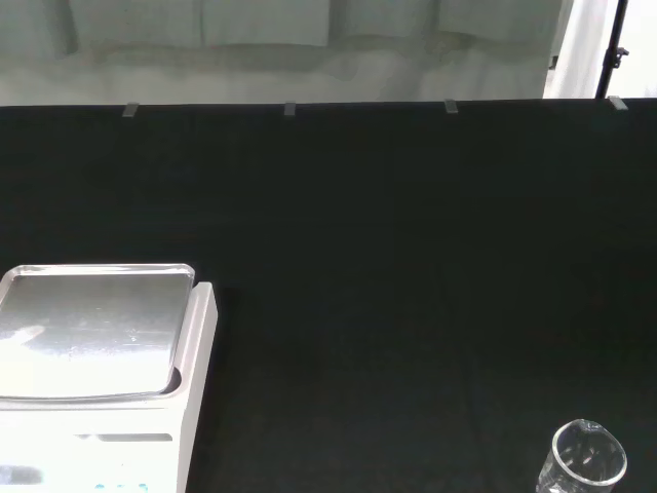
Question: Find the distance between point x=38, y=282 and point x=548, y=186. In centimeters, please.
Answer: 64.6 cm

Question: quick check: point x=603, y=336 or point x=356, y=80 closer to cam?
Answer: point x=603, y=336

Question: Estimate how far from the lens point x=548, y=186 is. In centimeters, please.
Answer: 86.7 cm

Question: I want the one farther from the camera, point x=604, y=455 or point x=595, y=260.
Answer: point x=595, y=260

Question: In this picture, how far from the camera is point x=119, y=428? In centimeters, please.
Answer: 50.6 cm

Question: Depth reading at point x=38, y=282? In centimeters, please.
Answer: 60.2 cm

